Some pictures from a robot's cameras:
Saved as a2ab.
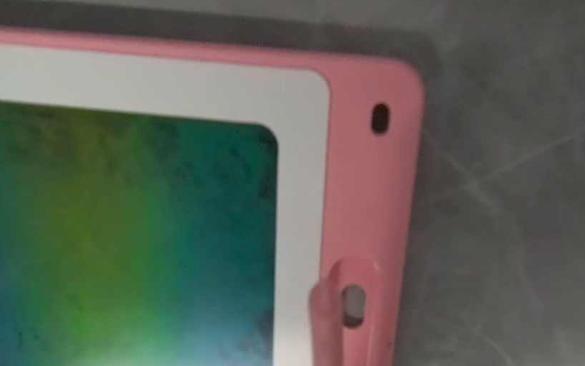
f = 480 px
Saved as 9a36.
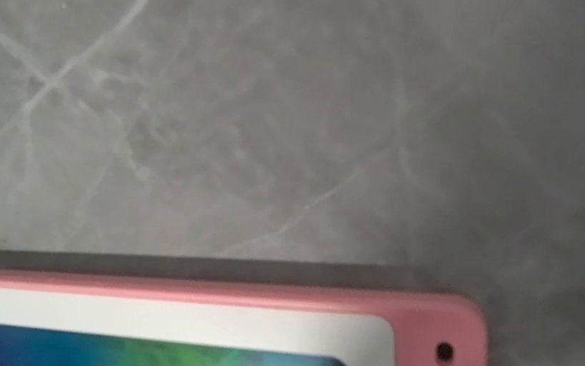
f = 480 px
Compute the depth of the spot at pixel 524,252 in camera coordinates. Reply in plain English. From where the picture was taken, the spot at pixel 524,252 is about 8.0 centimeters away.
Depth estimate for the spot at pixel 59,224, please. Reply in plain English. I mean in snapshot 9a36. Seen from the camera, the spot at pixel 59,224 lies at a depth of 10.7 centimeters.
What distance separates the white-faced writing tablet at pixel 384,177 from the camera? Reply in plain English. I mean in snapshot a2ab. The estimated depth of the white-faced writing tablet at pixel 384,177 from the camera is 8.8 centimeters.
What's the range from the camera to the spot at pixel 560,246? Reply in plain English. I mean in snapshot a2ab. The spot at pixel 560,246 is at a depth of 9.1 centimeters.
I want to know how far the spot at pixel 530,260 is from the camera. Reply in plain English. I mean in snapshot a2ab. Relative to the camera, the spot at pixel 530,260 sits at a depth of 9.2 centimeters.
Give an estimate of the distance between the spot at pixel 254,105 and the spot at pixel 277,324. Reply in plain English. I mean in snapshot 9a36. The distance of the spot at pixel 254,105 from the spot at pixel 277,324 is about 3.8 centimeters.
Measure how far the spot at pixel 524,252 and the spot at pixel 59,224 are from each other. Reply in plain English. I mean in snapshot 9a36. The straight-line distance between the spot at pixel 524,252 and the spot at pixel 59,224 is 9.4 centimeters.
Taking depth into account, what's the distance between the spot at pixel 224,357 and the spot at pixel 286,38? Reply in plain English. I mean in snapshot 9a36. The vector from the spot at pixel 224,357 to the spot at pixel 286,38 has a length of 5.9 centimeters.
